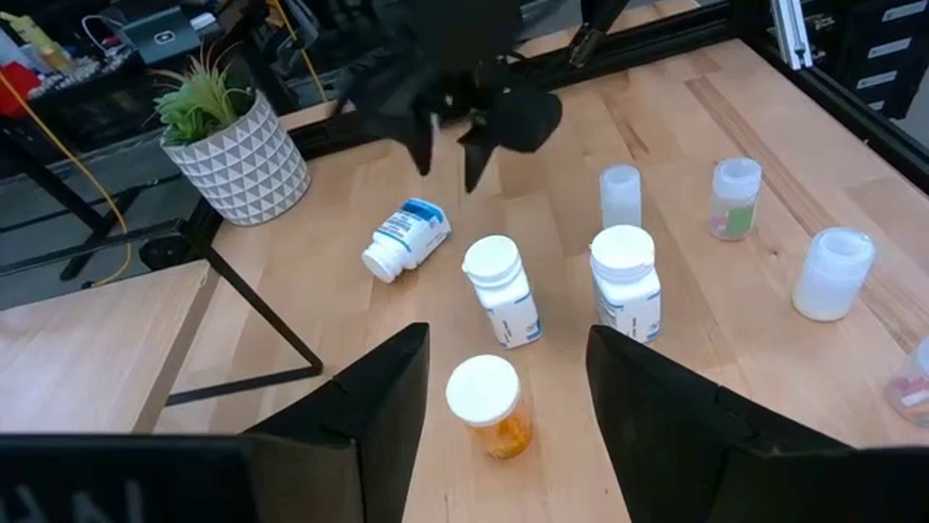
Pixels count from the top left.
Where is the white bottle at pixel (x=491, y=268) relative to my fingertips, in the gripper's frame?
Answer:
Right 0.5 centimetres; down 5.7 centimetres; forward 21.0 centimetres.
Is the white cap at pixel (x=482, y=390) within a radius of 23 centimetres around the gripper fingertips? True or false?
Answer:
True.
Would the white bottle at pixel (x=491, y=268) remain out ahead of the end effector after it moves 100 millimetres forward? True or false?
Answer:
True.
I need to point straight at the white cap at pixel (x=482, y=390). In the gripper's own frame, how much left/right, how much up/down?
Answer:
Left 0.2 centimetres; down 11.3 centimetres.
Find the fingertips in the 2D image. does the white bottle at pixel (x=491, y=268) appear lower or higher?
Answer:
Higher.
